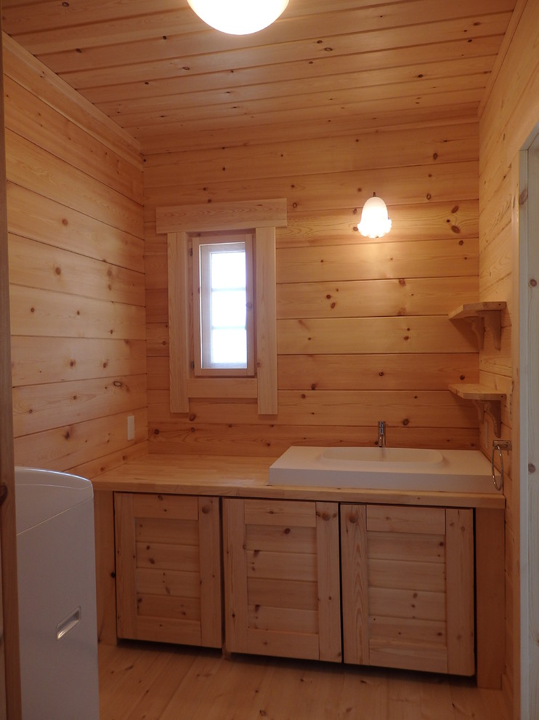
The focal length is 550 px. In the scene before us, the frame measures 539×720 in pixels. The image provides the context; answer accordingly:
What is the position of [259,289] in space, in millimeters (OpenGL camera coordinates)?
(-50, 358, -2787)

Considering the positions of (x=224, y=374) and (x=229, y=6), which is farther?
(x=224, y=374)

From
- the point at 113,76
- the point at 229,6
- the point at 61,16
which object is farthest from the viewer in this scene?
the point at 113,76

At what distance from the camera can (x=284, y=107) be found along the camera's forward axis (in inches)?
99.0

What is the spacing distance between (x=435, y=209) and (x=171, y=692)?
2375mm

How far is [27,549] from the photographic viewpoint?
1236mm

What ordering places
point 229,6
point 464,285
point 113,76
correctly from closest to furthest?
point 229,6 < point 113,76 < point 464,285

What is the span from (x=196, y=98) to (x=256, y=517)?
184cm

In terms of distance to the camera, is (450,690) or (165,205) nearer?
(450,690)

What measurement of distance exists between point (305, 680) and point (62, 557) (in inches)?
51.2

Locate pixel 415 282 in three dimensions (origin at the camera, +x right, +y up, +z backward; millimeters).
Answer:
(709, 375, -2641)

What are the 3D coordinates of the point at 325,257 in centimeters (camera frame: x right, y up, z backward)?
(28, 51, -273)

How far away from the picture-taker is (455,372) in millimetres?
2605

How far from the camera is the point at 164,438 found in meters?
2.95

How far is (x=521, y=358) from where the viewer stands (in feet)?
5.74

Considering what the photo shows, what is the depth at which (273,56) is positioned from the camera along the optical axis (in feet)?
6.74

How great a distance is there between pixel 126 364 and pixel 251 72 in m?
1.45

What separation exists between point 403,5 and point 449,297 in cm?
127

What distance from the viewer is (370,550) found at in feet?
7.16

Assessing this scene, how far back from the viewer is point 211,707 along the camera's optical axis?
200 cm

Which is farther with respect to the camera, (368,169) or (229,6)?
(368,169)

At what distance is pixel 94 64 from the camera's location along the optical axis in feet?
6.85

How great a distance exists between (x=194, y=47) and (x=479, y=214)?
4.78 ft
